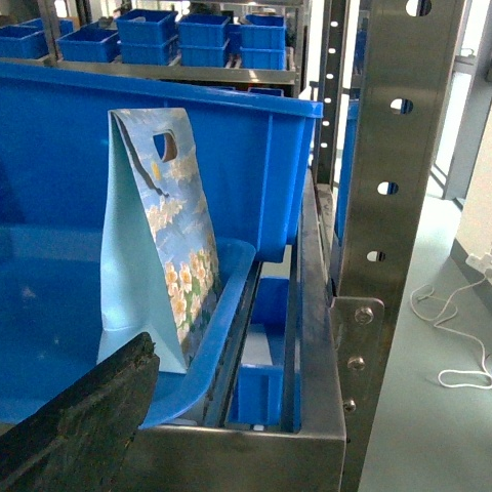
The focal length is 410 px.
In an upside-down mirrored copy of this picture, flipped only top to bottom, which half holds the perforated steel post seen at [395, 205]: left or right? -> right
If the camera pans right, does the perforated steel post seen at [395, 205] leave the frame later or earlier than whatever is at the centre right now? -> later
